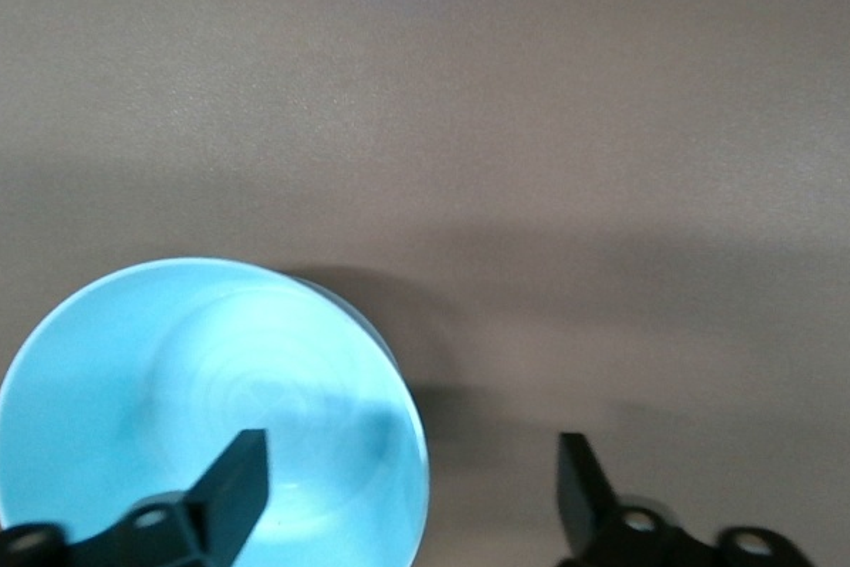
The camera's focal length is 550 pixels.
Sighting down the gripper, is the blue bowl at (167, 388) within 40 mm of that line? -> nope
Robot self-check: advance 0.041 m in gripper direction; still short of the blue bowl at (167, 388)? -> nope
